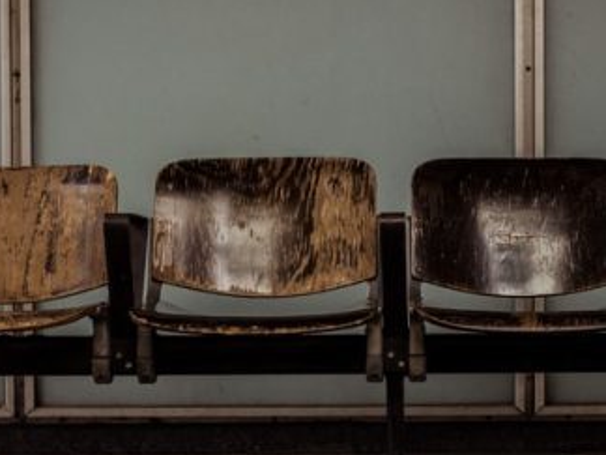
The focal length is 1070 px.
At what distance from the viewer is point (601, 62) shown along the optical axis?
3602 millimetres

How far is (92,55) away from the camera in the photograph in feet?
12.3

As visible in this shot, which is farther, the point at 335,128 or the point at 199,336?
the point at 335,128

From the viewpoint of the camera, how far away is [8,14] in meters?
3.74

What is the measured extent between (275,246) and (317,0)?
3.59 ft

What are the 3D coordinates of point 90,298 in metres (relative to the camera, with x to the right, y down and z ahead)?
(-0.72, 0.24, 3.69)

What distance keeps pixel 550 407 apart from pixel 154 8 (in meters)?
1.91

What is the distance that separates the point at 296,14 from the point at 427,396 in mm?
1369

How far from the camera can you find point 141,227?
9.33 feet

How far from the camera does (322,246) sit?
295 centimetres

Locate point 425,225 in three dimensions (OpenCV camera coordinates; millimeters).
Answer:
(342, -5, 2970)

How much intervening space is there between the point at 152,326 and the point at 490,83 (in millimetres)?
1565

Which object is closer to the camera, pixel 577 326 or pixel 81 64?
pixel 577 326

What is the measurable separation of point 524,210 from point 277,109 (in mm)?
1061

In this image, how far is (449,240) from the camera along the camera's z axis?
2963 millimetres

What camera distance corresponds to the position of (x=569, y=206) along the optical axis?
9.68 feet

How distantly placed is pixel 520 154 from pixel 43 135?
162 centimetres

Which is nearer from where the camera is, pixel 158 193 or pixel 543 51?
pixel 158 193

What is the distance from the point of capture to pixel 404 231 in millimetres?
2596

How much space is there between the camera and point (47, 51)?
3.75 metres

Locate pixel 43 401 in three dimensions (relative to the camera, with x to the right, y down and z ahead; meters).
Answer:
(-0.88, 0.60, 3.72)
